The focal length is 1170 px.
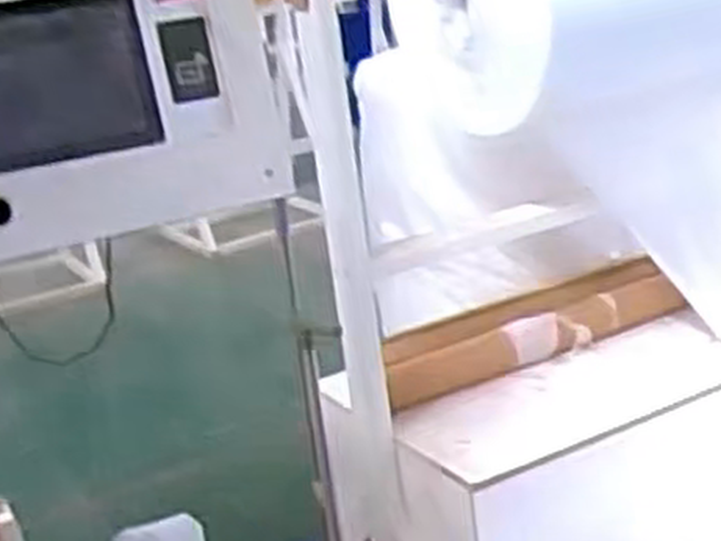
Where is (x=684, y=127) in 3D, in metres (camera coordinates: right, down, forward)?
(0.670, -0.296, 2.407)

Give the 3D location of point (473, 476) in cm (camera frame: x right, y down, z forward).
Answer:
(20.1, 36.7, 207.5)

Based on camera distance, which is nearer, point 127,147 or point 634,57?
point 127,147

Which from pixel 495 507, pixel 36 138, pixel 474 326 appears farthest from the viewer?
pixel 474 326

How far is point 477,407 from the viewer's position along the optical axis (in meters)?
2.427

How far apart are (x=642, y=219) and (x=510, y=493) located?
658 millimetres

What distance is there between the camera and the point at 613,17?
7.392 feet

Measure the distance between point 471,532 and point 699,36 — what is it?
1107 mm

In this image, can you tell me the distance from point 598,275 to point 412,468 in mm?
701

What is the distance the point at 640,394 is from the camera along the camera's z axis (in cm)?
234.7

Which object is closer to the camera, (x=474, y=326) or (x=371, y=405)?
(x=371, y=405)

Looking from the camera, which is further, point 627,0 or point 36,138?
point 627,0

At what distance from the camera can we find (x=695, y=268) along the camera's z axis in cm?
250.1

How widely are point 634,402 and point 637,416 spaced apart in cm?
6.2

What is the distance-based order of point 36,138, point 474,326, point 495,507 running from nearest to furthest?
point 36,138, point 495,507, point 474,326

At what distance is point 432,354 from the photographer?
2473 mm

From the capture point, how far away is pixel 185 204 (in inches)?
59.14

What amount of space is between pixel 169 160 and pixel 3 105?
210 mm

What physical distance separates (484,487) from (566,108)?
2.429 ft

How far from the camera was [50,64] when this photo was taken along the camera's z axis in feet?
4.537

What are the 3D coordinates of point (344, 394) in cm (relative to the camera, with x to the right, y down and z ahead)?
(-2.9, 23.4, 220.0)

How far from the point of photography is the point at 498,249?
2.967 metres

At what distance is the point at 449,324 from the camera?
99.25 inches
